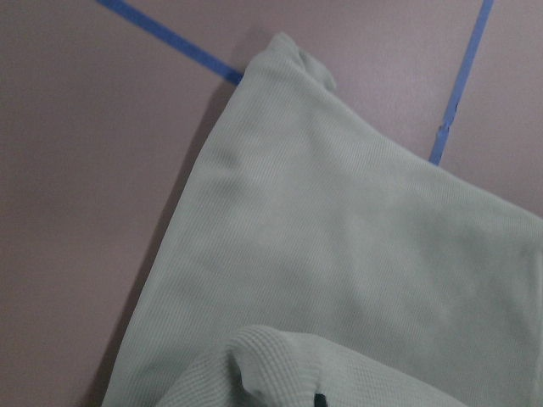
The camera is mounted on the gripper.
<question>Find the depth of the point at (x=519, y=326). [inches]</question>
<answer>12 in</answer>
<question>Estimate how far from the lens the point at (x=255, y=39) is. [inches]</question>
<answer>11 in</answer>
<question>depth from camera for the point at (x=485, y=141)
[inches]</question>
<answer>13 in</answer>
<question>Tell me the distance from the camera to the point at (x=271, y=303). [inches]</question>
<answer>10 in</answer>
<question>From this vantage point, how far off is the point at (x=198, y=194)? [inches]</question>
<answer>10 in</answer>
